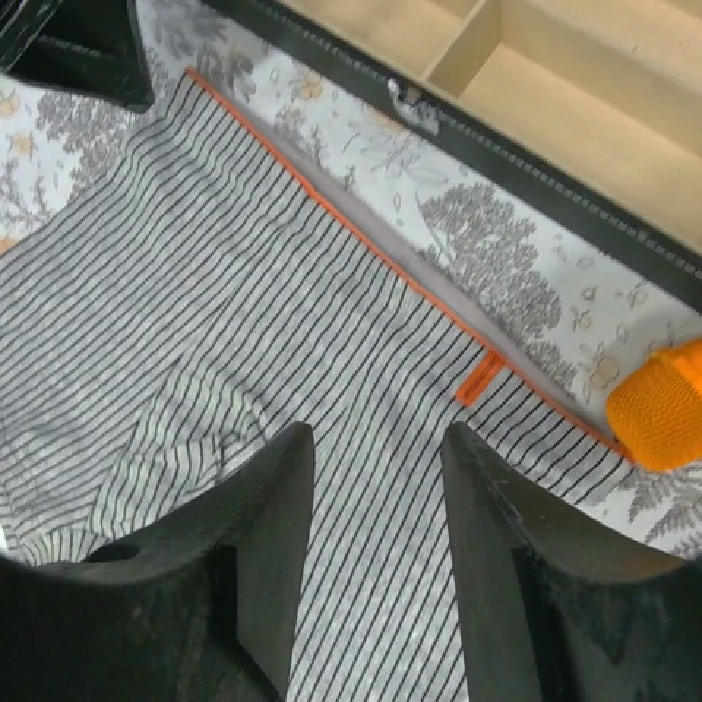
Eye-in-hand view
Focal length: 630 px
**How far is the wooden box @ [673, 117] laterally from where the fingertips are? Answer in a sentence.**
The left/right displacement of the wooden box @ [673, 117] relative to the tool tip is 5.3 inches right.

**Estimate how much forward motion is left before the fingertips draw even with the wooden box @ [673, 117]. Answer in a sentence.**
The axial distance from the jaws to the wooden box @ [673, 117] is 7.4 inches.

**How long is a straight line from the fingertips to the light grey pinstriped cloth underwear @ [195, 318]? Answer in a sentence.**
Measured from the fingertips, the light grey pinstriped cloth underwear @ [195, 318] is 8.8 inches away.

